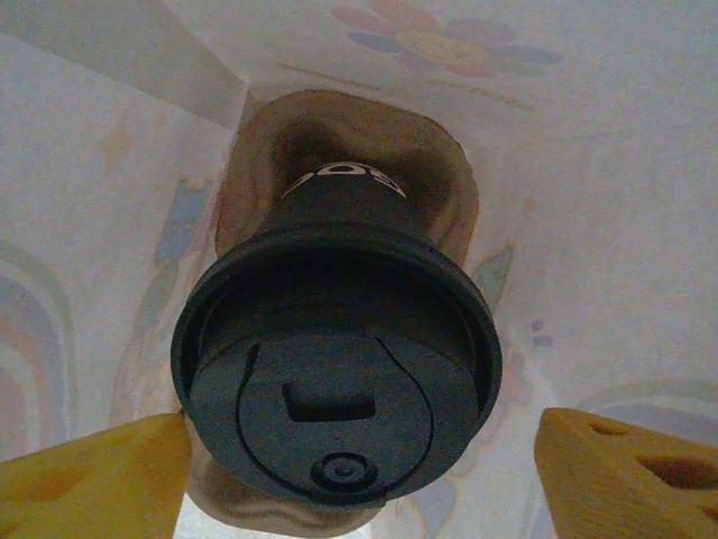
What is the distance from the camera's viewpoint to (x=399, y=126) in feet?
0.615

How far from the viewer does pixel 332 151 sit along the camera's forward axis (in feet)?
0.624

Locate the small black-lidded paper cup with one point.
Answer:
(337, 376)

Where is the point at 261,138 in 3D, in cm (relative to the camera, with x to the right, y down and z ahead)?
(-3.8, -5.5, 18.1)

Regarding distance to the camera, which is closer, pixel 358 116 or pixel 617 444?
pixel 617 444

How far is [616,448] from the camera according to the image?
0.071 metres

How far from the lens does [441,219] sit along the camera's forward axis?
199mm

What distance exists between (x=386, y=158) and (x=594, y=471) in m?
0.147

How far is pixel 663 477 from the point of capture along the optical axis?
71mm

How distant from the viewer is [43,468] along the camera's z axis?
7.0 cm

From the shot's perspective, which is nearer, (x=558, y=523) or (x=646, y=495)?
(x=646, y=495)

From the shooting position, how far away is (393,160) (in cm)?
19.2

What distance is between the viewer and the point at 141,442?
0.077 m

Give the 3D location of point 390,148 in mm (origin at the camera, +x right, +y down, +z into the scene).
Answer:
(16, -53, 190)

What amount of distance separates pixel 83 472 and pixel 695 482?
0.097m

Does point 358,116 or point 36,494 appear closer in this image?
point 36,494
